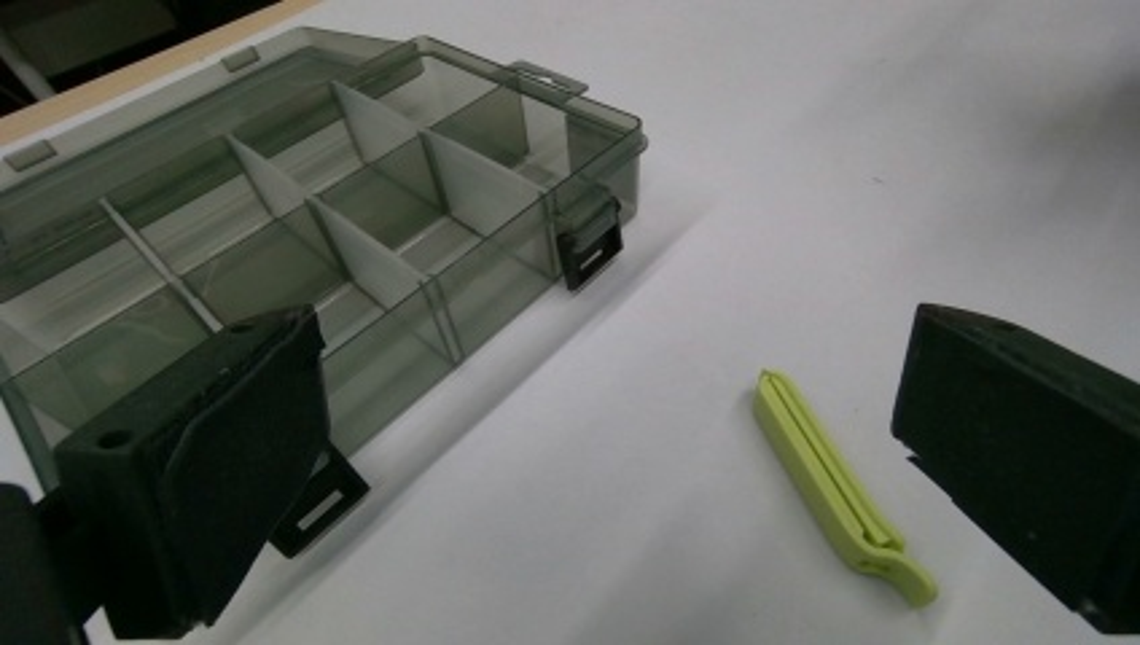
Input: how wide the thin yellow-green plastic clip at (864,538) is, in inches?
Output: 0.5 in.
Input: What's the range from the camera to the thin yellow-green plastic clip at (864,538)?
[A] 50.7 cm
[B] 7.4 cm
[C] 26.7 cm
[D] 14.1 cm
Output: D
